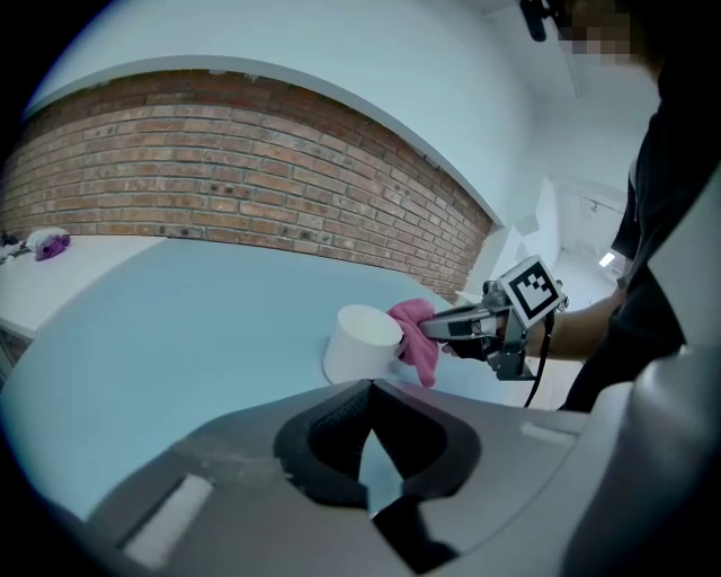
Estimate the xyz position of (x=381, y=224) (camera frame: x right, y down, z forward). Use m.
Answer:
(0.086, -0.323, 0.787)

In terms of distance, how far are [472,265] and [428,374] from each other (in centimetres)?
137.9

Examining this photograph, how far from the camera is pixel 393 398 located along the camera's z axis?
0.08m

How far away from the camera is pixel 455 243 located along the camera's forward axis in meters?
1.07

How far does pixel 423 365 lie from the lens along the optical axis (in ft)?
0.78

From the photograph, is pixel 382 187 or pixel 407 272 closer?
pixel 382 187

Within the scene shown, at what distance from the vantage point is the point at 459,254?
1139 mm

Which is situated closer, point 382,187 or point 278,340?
point 278,340

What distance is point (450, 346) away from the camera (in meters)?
0.25

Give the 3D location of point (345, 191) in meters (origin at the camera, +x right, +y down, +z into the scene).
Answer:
(-0.075, -0.420, 0.647)

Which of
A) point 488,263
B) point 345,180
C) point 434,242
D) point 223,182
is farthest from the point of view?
point 488,263

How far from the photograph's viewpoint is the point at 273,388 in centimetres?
16.7

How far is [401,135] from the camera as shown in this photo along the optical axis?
1.847ft

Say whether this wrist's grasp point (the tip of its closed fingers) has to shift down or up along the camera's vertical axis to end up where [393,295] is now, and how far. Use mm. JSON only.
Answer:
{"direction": "up", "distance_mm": 39}

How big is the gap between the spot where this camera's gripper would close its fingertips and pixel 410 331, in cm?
15.1

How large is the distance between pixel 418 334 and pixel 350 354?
118 millimetres

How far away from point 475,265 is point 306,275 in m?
1.37

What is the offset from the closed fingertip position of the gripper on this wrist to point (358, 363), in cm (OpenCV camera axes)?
(-1.3, 2.6, 6.9)

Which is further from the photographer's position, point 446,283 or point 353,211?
point 446,283

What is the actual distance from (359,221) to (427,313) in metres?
0.61

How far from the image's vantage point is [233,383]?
0.494 feet

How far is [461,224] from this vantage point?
39.86 inches

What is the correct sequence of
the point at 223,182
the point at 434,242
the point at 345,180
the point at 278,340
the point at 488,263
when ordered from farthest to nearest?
the point at 488,263 → the point at 434,242 → the point at 345,180 → the point at 223,182 → the point at 278,340

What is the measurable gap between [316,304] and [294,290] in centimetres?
7.6

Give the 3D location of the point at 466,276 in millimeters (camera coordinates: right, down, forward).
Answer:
(880, -128, 1318)

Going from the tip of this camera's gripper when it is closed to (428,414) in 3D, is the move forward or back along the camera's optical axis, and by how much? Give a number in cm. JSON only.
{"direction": "back", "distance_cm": 5.1}

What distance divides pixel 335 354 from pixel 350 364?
2.3 cm
